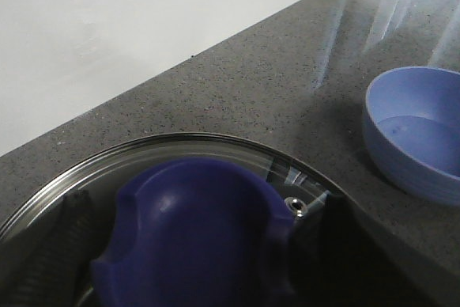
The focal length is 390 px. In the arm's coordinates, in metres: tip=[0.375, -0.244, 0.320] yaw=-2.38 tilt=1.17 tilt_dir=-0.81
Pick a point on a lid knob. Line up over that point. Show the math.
Lid knob: pixel (194, 239)
Where the gripper would land: (208, 223)
Gap right in the picture ≈ -0.003 m
Gap up in the picture ≈ -0.005 m
Picture right, in the arm's axes = (cos(yaw), sin(yaw)) = (cos(-2.38), sin(-2.38)) = (-0.724, -0.690)
Picture up, in the arm's axes = (-sin(yaw), cos(yaw)) = (0.690, -0.724)
Move = gap right * picture right + gap up * picture up = -0.003 * (-0.724, -0.690) + (-0.005) * (0.690, -0.724) = (-0.001, 0.006) m
Target = tip + move = (0.375, -0.244) + (-0.001, 0.006) = (0.374, -0.238) m
Length of the move = sqrt((-0.001)^2 + 0.006^2) = 0.006 m
Already lined up (within 0.02 m)? 0.006 < 0.02, so yes
